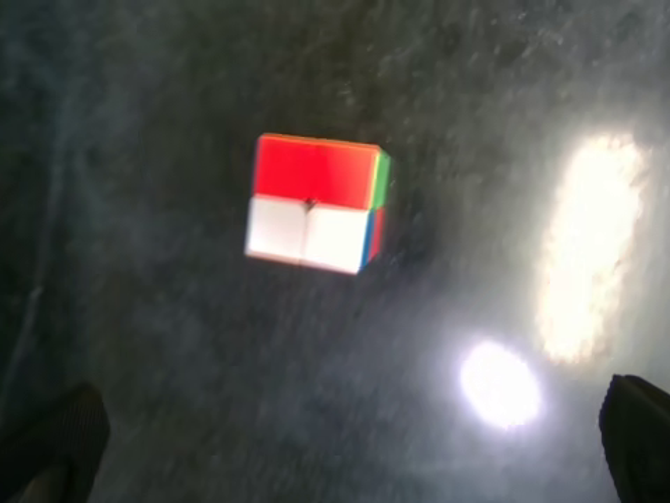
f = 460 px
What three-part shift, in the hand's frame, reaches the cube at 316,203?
0.6 cm left, 0.2 cm up, 10.6 cm forward.
